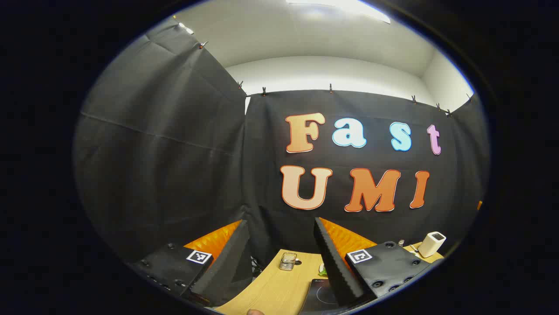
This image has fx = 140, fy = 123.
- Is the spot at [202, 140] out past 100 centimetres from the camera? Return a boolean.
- false
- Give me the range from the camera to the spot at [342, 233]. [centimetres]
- 9.9 centimetres, roughly.
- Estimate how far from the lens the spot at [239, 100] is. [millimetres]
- Around 1013 millimetres.
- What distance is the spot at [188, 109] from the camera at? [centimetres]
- Maybe 52.1 centimetres.
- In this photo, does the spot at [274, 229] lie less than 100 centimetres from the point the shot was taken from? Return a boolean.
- true
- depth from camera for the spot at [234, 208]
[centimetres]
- That's 83.3 centimetres.
